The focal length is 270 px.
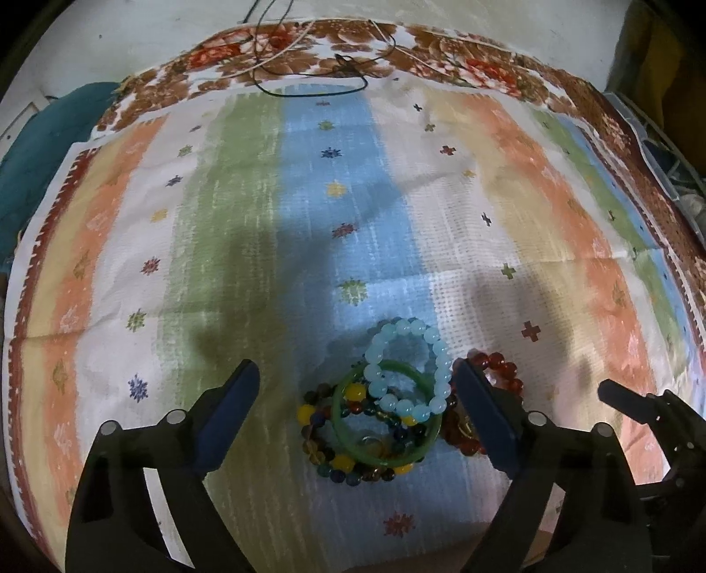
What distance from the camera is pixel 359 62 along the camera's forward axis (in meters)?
0.402

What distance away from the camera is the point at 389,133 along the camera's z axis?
29.3cm

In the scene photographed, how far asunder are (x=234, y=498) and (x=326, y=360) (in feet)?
0.396

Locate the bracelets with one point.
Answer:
[388, 405]

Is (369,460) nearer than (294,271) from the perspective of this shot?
Yes

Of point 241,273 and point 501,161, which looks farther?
point 501,161

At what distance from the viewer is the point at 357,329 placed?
0.620 ft

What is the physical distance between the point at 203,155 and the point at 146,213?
10.0cm

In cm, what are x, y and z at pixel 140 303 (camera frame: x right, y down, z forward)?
(-18.9, 1.1, 18.0)

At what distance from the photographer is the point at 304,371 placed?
0.174 m

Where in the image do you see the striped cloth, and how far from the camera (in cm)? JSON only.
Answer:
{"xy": [247, 229], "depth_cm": 22.0}

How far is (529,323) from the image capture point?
0.196 metres

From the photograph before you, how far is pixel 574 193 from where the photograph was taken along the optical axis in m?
0.295

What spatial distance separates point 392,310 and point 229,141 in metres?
0.284

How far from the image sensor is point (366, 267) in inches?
8.17

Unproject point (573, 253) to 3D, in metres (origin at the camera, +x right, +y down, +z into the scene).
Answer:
(0.247, -0.043, 0.236)

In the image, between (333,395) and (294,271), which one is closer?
(333,395)

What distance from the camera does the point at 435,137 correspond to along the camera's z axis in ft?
0.977

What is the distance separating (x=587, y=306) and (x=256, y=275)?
0.321 m
